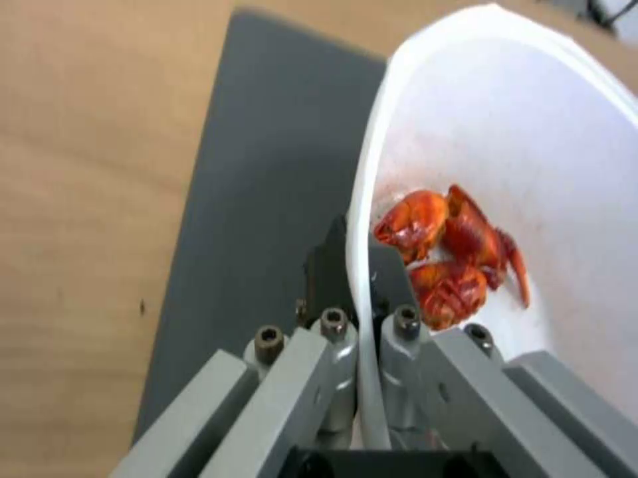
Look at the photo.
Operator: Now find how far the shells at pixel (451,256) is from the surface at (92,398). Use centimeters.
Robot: Looks like 21.0 centimeters.
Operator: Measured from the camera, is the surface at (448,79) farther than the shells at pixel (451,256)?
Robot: No
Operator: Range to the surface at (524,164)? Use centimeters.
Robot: It's roughly 20.8 centimeters from the lens.
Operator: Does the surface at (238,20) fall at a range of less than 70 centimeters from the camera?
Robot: Yes
